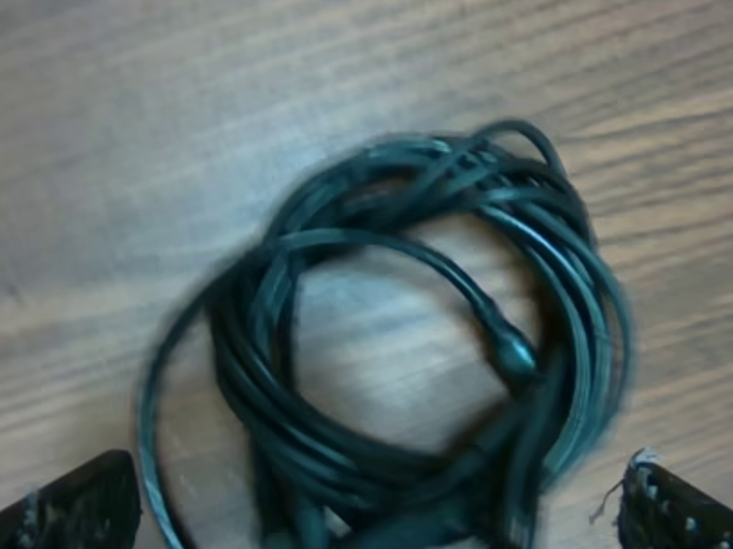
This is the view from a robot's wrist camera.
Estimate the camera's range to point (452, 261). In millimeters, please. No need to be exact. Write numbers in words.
One hundred seventy-nine millimetres.
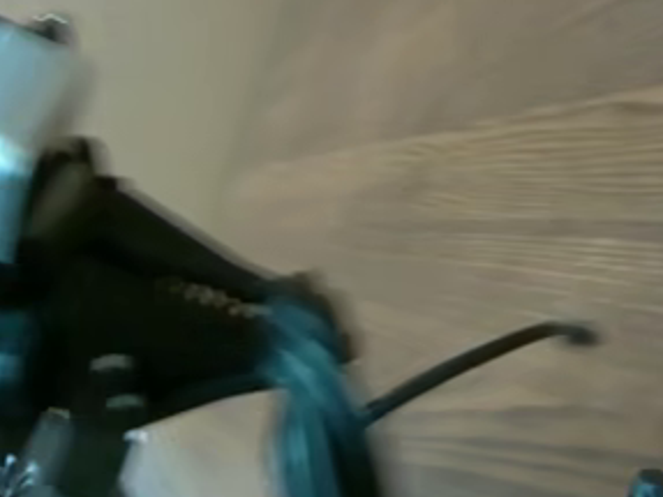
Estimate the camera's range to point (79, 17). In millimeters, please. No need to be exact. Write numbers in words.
Nine hundred thirty-eight millimetres.
